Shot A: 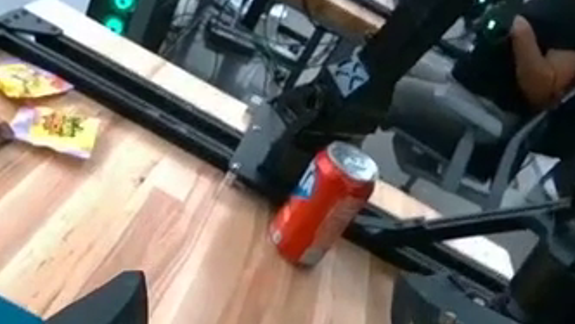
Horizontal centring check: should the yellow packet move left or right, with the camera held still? right
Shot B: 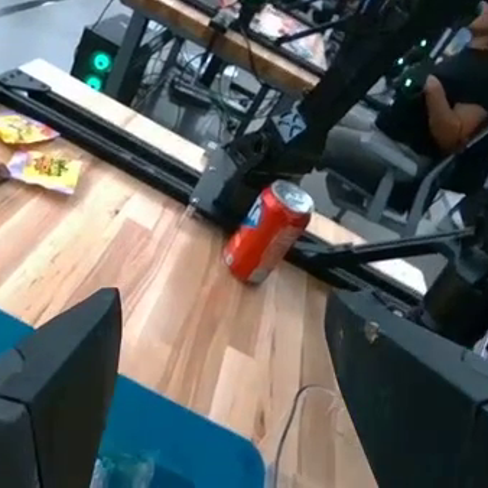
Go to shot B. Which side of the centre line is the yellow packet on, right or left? left
